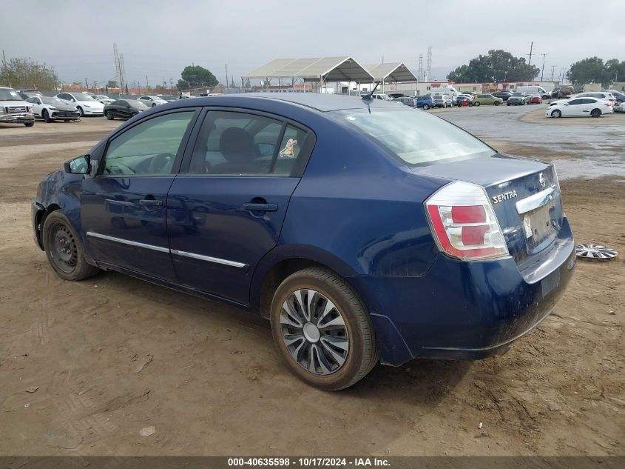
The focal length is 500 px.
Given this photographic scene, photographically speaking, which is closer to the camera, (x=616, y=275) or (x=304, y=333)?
(x=304, y=333)

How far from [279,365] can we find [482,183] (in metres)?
1.73

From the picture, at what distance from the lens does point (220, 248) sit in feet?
10.7

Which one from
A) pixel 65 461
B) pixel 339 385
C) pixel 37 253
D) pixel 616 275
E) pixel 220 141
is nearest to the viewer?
pixel 65 461

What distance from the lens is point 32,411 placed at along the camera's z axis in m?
2.86

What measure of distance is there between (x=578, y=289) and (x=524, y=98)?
61.3m

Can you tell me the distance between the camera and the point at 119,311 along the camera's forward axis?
4.16 m

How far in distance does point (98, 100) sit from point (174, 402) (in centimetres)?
4314

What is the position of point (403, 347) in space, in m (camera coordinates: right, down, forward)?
(0.48, 0.59, 2.64)

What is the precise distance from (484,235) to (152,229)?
2.34 m

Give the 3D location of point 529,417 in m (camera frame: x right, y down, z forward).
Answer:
(1.17, 0.99, 2.71)

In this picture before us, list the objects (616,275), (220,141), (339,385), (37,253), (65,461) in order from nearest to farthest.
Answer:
(65,461) < (339,385) < (220,141) < (616,275) < (37,253)

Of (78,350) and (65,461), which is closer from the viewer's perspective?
(65,461)

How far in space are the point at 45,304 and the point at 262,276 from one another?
7.60 feet

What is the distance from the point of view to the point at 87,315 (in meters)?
4.09

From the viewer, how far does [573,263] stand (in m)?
3.14

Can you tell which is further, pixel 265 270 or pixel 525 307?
pixel 265 270

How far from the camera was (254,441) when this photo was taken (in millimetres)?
2586

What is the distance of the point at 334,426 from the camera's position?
2689 mm

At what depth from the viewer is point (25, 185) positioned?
32.9 ft

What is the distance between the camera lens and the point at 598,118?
34.4m

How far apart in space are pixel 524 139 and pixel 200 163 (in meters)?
18.1

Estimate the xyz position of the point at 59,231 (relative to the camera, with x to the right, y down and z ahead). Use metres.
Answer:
(-2.44, -0.03, 4.84)
